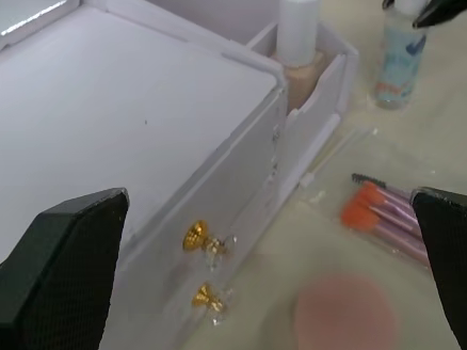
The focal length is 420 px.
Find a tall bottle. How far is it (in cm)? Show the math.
Pixel: (404, 41)
Endpoints: (384, 36), (425, 43)
Apparent size = sqrt((425 - 384)**2 + (43 - 36)**2) = 42 px
Actual size ~ 3.1 cm
Depth = focal length * actual size / apparent size = 420 * 3.1 / 42 = 31.0 cm
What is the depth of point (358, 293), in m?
0.23
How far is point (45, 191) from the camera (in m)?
0.15
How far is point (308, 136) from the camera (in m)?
0.29
